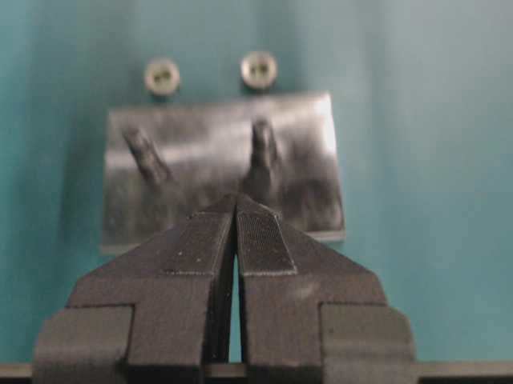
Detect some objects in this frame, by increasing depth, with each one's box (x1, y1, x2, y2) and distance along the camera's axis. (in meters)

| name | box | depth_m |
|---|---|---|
| shiny metal plate | [101, 93, 345, 254] | 0.310 |
| round metal nut | [240, 52, 277, 90] | 0.369 |
| round metal nut | [144, 58, 180, 97] | 0.374 |

